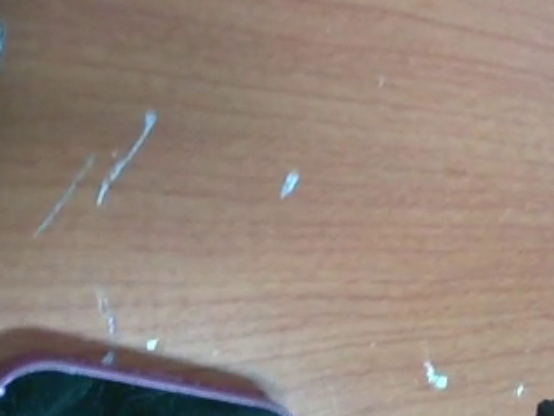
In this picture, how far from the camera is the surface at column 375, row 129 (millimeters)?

Its depth is about 167 millimeters.

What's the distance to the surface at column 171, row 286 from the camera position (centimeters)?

About 14.4 centimeters from the camera.

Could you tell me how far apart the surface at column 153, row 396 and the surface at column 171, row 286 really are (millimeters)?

approx 22 millimeters

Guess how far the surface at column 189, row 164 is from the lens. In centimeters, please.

Its depth is about 14.3 centimeters.

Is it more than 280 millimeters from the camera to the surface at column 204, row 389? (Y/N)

N

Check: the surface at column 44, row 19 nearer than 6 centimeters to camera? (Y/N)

N

